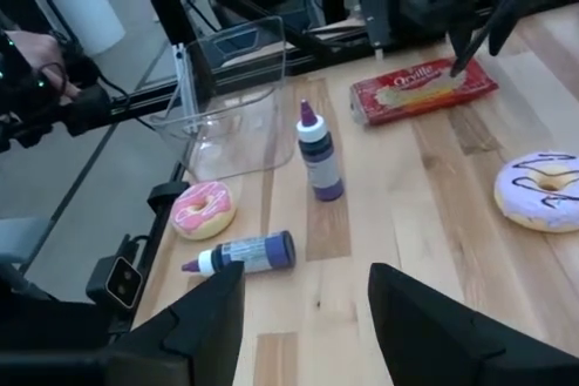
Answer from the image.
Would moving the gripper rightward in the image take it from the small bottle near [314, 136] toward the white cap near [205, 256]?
No
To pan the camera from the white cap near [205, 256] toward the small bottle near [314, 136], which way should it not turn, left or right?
Left
